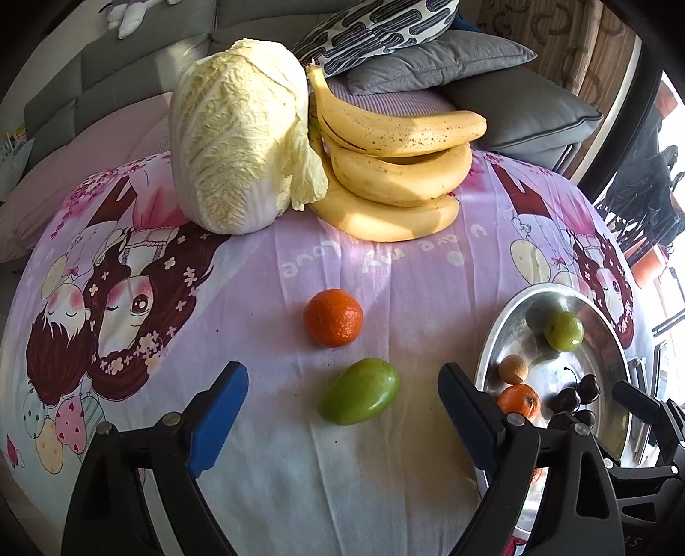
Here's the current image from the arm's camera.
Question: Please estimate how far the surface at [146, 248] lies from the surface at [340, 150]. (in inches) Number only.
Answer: 8.5

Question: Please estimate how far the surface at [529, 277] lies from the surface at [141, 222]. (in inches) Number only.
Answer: 17.0

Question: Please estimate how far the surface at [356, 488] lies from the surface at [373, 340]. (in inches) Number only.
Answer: 4.3

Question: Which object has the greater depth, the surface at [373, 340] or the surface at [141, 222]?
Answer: surface at [141, 222]

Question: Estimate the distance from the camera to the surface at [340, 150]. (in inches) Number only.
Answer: 7.5

